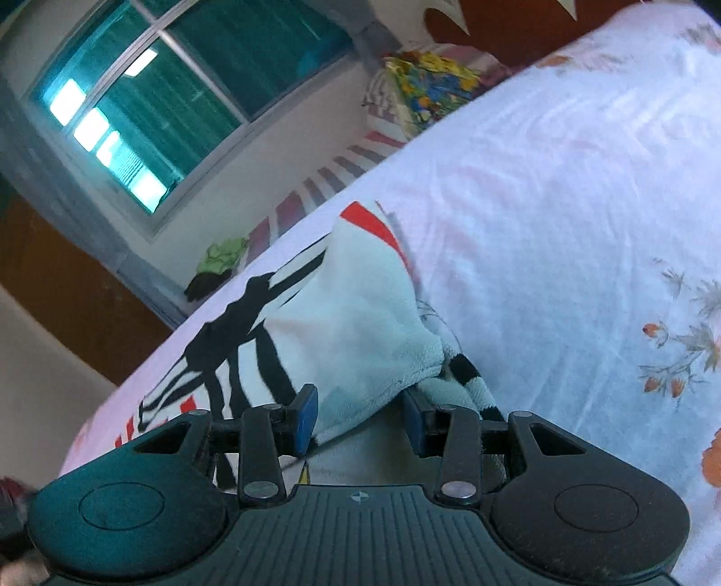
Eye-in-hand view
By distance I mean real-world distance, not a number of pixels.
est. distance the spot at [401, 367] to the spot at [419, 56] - 52.3 in.
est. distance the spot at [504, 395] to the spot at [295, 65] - 76.7 in.
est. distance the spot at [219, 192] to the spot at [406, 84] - 45.5 in.
